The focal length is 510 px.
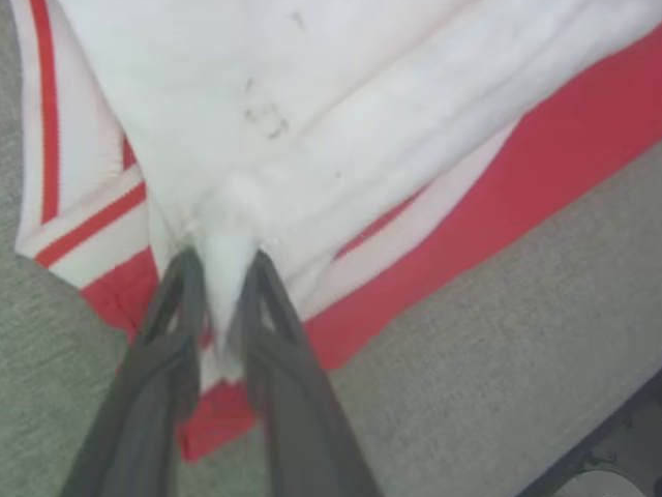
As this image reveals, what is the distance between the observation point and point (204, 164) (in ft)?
0.359

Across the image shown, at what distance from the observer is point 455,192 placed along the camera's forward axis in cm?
13.4

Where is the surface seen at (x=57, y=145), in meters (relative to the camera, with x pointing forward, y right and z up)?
(0.105, -0.061, 0.023)

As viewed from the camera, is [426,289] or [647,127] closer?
[426,289]

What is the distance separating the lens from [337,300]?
124mm

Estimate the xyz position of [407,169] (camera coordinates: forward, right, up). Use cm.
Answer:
(12.2, 1.8, 1.9)

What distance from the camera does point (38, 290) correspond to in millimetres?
104

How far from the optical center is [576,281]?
0.153m

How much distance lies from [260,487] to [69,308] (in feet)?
0.202

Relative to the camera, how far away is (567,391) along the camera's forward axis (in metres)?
0.149

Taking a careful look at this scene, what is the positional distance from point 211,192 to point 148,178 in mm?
14

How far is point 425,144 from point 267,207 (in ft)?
0.133

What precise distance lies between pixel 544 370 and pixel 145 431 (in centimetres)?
11.6

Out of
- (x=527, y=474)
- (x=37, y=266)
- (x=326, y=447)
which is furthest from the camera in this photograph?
(x=527, y=474)

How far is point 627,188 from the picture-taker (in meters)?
0.163

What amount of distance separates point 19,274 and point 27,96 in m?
0.041

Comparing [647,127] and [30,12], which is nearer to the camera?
[30,12]

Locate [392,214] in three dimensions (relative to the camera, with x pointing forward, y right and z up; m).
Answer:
(0.126, 0.015, 0.008)

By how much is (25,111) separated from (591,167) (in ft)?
0.496

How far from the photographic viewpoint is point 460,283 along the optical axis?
142mm

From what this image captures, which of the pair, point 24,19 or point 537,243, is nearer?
point 24,19

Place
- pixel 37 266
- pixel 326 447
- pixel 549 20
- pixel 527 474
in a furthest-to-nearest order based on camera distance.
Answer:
pixel 527 474 → pixel 549 20 → pixel 37 266 → pixel 326 447

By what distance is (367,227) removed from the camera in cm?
12.2
